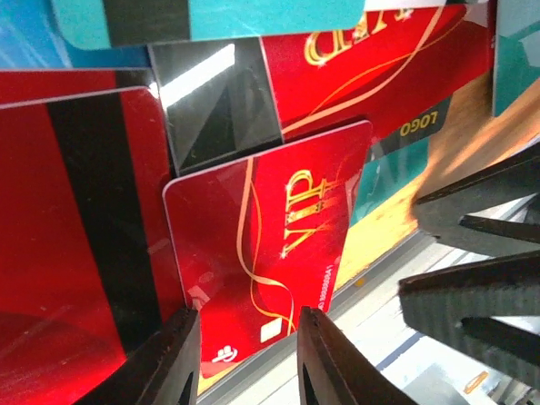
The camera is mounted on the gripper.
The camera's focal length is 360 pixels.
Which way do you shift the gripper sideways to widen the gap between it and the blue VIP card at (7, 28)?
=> right
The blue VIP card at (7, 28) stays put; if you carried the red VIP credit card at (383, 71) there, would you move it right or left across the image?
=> left
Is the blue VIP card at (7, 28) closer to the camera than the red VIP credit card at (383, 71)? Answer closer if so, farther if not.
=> closer
